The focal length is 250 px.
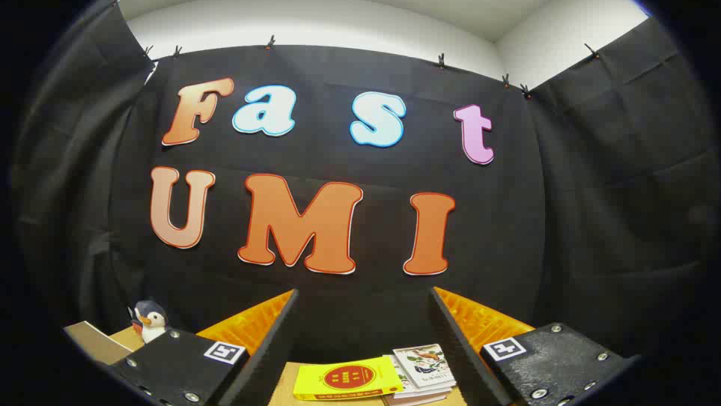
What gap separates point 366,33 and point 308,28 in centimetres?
45.1

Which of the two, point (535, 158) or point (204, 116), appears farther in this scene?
point (535, 158)

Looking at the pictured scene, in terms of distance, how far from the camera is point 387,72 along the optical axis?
0.924 metres

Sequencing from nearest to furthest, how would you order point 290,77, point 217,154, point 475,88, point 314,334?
point 314,334
point 217,154
point 290,77
point 475,88

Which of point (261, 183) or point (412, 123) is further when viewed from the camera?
point (412, 123)

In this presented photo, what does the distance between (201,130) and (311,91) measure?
1.535ft

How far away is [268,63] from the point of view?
0.860 meters

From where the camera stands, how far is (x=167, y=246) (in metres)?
0.682

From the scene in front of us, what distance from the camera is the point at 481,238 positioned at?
814 millimetres

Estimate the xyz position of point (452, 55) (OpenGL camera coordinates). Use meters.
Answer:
(0.747, 1.370, -1.559)

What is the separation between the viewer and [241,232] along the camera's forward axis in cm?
71.5

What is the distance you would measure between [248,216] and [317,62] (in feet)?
2.543

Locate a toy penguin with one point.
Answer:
[147,320]

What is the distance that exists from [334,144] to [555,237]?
1.038 metres

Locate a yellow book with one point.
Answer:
(346, 378)

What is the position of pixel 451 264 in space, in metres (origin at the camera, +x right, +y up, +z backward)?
(0.310, -0.246, -0.779)

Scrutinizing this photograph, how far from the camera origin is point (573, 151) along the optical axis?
2.719ft

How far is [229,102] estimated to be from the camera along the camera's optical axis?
0.803 metres

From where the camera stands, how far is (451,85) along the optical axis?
969 millimetres
